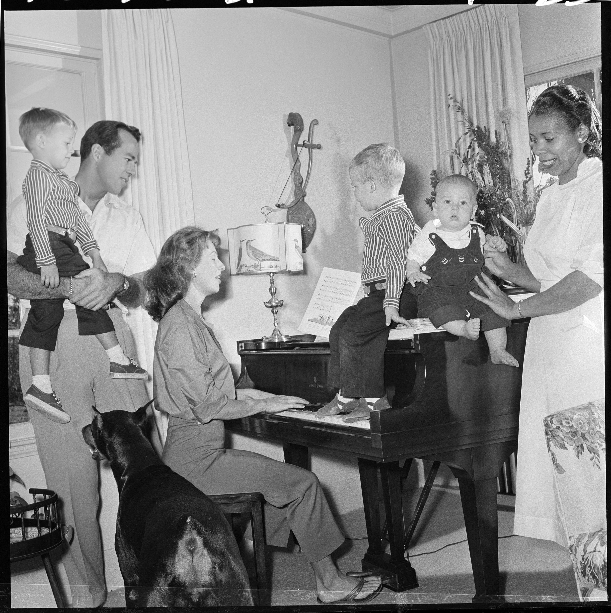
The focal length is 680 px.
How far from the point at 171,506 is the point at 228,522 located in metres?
0.31

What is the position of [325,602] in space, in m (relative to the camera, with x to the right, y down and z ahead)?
(0.08, 1.17, 2.69)

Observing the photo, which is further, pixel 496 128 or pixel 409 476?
pixel 409 476

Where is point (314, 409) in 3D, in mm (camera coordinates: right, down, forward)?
(40, 438, 2883)

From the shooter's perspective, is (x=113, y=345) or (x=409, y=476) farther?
(x=409, y=476)

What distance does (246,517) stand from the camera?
110 inches

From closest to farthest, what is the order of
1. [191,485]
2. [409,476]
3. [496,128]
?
[191,485] < [496,128] < [409,476]

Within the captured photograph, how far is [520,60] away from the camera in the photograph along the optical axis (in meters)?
2.79

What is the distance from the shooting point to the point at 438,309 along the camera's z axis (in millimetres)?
2564

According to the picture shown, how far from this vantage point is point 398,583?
294cm

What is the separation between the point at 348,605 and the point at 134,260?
164 centimetres

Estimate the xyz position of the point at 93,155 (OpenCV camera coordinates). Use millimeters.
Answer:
(-844, -602, 2709)

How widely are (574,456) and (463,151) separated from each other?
4.33 ft

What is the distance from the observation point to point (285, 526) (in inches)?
106

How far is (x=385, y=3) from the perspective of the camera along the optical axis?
285 centimetres

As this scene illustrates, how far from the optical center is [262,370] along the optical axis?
3.15 m

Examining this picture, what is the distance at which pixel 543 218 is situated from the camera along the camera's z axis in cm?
272

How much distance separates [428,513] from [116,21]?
2811mm

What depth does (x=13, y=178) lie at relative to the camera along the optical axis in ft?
8.58

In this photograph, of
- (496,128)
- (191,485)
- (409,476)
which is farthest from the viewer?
(409,476)

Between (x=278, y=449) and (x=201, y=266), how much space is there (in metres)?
1.18

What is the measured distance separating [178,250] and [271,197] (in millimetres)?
582

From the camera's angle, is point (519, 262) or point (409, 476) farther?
point (409, 476)
